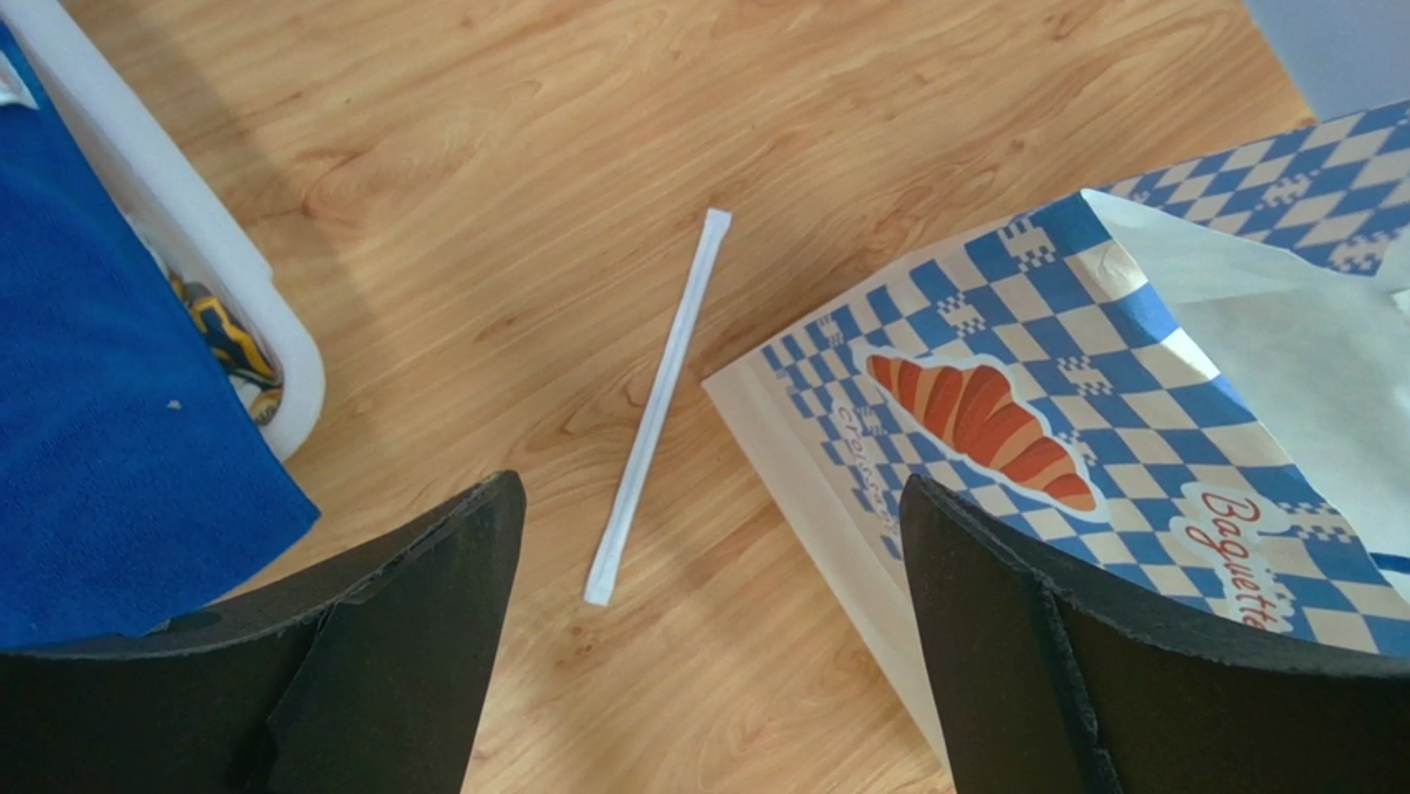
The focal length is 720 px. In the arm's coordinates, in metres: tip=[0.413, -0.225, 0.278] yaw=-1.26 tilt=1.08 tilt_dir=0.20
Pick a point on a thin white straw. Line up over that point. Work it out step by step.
Thin white straw: pixel (717, 219)
Going straight down, the gripper lands at: (615, 520)
Gap right in the picture: about 0.054 m
Gap up in the picture: about 0.182 m
Picture right, in the arm's axes = (cos(yaw), sin(yaw)) = (cos(-1.26), sin(-1.26)) = (0.306, -0.952)
Picture up, in the arm's axes = (-sin(yaw), cos(yaw)) = (0.952, 0.306)
Move = gap right * picture right + gap up * picture up = 0.054 * (0.306, -0.952) + 0.182 * (0.952, 0.306) = (0.190, 0.004) m
New position = tip + move = (0.413, -0.225) + (0.190, 0.004) = (0.603, -0.221) m
Distance to move = sqrt(0.190^2 + 0.004^2) = 0.190 m
Lined up before the move (within 0.02 m)? 0.190 >= 0.02, so no
